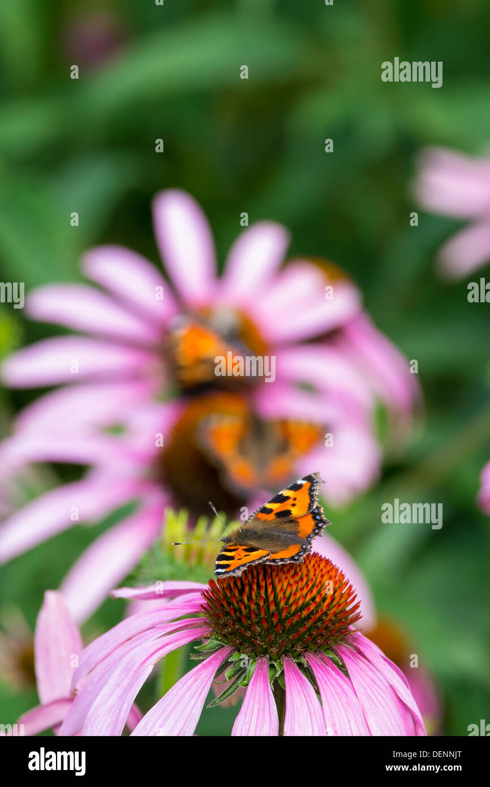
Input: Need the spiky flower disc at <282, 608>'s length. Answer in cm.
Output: 3.7 centimetres.
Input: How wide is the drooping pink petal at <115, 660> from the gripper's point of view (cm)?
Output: 1.2 centimetres.
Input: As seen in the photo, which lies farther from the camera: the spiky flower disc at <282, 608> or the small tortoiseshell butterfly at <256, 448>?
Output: The small tortoiseshell butterfly.
